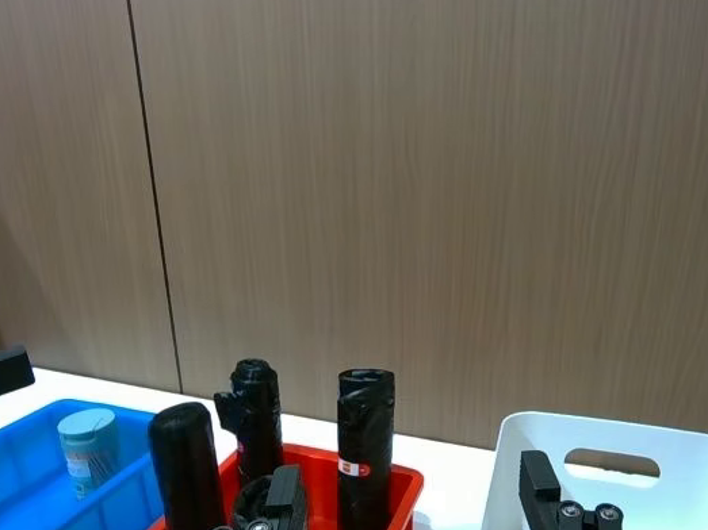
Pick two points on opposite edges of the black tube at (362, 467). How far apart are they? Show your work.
True size ≈ 4.1 cm
Edge pixels: (339, 467), (390, 467)
Apparent size = 390 - 339 = 51 px
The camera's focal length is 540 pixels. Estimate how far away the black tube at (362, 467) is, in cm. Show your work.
Depth = focal length · true size / apparent size = 540 · 4.1 / 51 = 43.4 cm
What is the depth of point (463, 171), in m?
0.538
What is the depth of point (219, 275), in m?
0.665
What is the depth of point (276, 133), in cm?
58.8
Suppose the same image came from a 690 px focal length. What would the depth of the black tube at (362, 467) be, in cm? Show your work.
Depth = focal length · true size / apparent size = 690 · 4.1 / 51 = 55.5 cm
